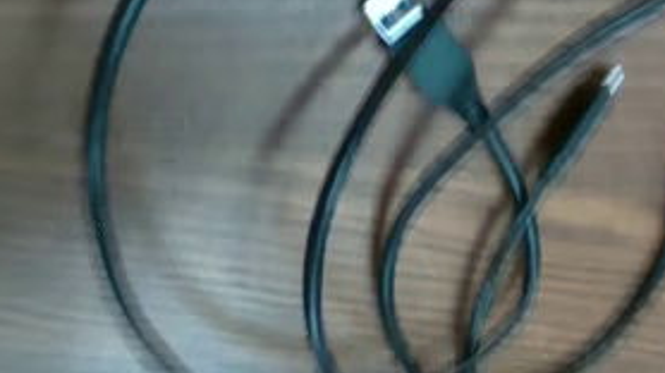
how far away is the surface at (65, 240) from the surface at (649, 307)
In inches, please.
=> About 7.8 inches.
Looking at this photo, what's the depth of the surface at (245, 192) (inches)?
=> About 9.0 inches.
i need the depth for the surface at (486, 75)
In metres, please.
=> About 0.237 metres.
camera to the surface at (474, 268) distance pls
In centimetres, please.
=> About 26.1 centimetres.
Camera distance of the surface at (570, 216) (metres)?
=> About 0.263 metres.
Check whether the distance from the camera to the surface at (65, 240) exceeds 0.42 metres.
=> No.
